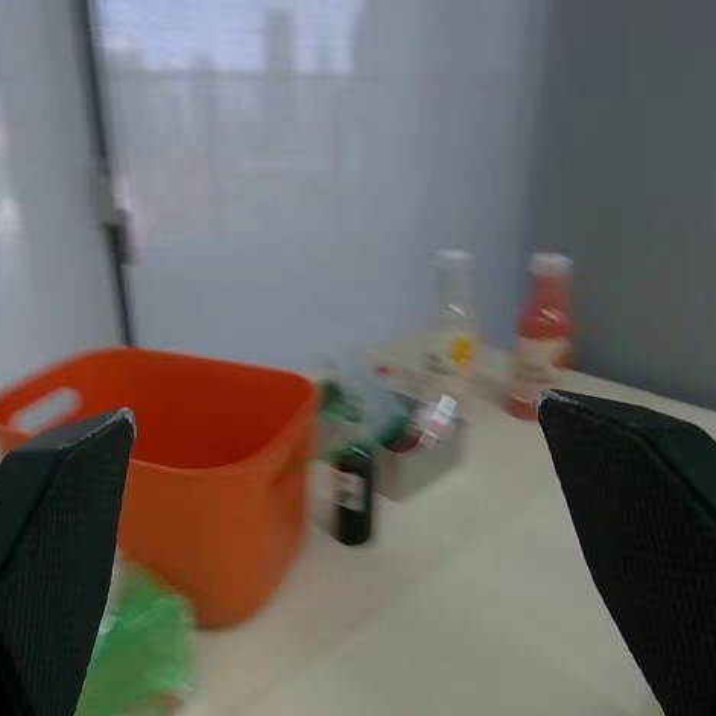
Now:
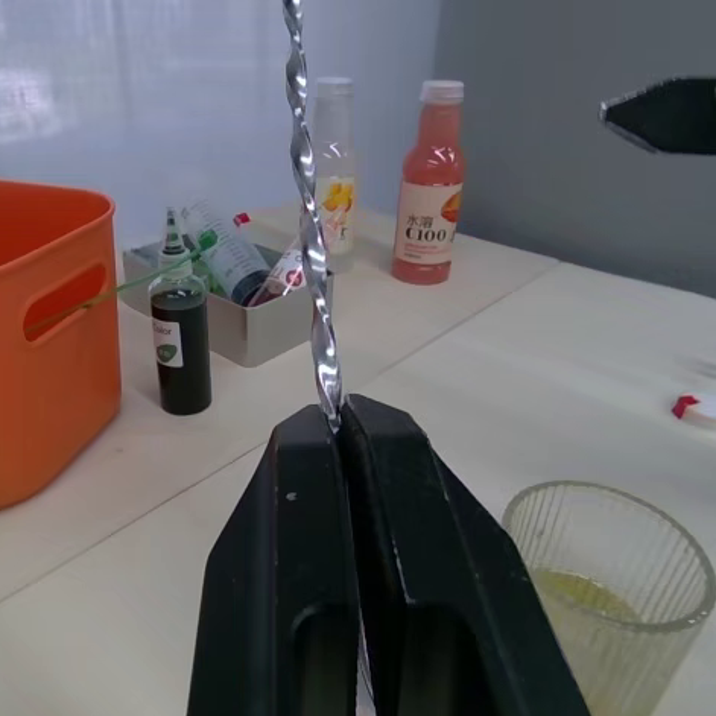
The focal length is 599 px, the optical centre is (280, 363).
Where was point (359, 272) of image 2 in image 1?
[480, 411]
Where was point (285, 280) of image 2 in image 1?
[428, 429]
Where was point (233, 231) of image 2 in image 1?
[375, 382]
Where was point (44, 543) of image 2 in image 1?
[273, 655]
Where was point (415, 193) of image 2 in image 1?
[527, 345]
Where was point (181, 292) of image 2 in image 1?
[355, 449]
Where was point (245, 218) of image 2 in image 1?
[385, 369]
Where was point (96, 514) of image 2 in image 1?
[306, 632]
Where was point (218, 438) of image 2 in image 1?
[387, 568]
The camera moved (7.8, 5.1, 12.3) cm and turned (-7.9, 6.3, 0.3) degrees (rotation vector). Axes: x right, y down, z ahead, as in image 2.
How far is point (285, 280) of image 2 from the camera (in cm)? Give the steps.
Same point in image 1: (428, 429)
Lens distortion: small
With the camera's turn undone = (428, 429) rotated by (7.9, -6.3, -0.3) degrees = (359, 345)
Parallax in x = 359 − 285 = 74 px
Pixels from centre = 359 − 280 = 79 px
Depth = (focal length × move right − pixels from centre × move ahead) ÷ parallax = (599 × 7.8 − 79 × 12.3) ÷ 74 = (4672.2 − 971.7) ÷ 74 = 3700.5 ÷ 74 = 50.0 cm
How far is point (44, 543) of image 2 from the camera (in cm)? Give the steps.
Same point in image 1: (273, 655)
Lens distortion: small
With the camera's turn undone = (273, 655) rotated by (7.9, -6.3, -0.3) degrees = (210, 560)
Parallax in x = 210 − 44 = 166 px
Pixels from centre = 210 − 280 = -70 px
Depth = (focal length × move right − pixels from centre × move ahead) ÷ parallax = (599 × 7.8 − (-70) × 12.3) ÷ 166 = (4672.2 − (-861)) ÷ 166 = 5533.2 ÷ 166 = 33.3 cm
